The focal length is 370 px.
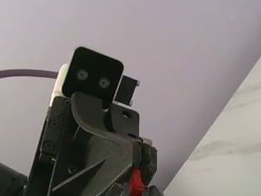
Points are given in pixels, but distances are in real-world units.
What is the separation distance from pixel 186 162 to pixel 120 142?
571 millimetres

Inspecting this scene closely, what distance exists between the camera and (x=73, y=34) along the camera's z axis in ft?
2.24

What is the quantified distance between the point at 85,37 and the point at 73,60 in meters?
0.43

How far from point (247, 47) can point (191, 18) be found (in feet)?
0.41

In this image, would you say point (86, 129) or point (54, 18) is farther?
point (54, 18)

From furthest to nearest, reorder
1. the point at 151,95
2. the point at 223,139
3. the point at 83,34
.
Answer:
the point at 151,95 > the point at 83,34 > the point at 223,139

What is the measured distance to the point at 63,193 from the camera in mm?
201

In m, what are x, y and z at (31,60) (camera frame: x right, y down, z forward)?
(-0.182, -0.066, 0.692)

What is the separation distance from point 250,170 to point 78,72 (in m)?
0.34

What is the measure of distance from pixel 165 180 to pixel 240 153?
271 millimetres

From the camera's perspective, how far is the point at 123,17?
0.68m

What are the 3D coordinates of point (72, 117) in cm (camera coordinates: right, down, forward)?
(-3.8, 1.3, 24.4)

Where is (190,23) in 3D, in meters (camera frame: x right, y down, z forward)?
(0.111, -0.134, 0.691)

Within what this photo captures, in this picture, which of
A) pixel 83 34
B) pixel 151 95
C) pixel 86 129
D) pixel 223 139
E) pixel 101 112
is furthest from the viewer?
pixel 151 95

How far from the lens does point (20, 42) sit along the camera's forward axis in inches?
26.76

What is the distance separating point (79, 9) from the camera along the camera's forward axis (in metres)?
0.67

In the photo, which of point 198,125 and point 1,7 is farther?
point 198,125

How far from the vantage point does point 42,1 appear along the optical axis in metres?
0.66

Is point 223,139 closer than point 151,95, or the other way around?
point 223,139

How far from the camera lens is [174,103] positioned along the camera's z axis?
738 mm

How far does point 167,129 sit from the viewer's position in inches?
29.71

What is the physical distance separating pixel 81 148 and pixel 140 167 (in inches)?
3.02

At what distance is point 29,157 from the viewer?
2.469 ft
